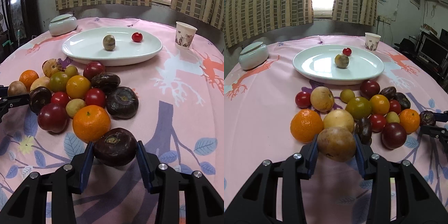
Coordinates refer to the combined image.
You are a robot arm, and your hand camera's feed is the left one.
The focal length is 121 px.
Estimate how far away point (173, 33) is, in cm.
37.8
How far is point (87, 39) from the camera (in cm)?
31.6
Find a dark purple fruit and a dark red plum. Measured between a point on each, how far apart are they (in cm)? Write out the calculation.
Dark purple fruit: pixel (115, 149), depth ≈ 10.1 cm
Dark red plum: pixel (53, 117), depth ≈ 13.0 cm
Offset across the image ≈ 7.9 cm
Depth offset = 13.0 - 10.1 = 2.9 cm
Total distance = sqrt(offset across the image^2 + depth offset^2) = sqrt(7.9^2 + 2.9^2) = 8.4 cm
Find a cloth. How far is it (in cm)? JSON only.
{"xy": [186, 95], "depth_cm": 18.4}
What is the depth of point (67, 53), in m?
0.211
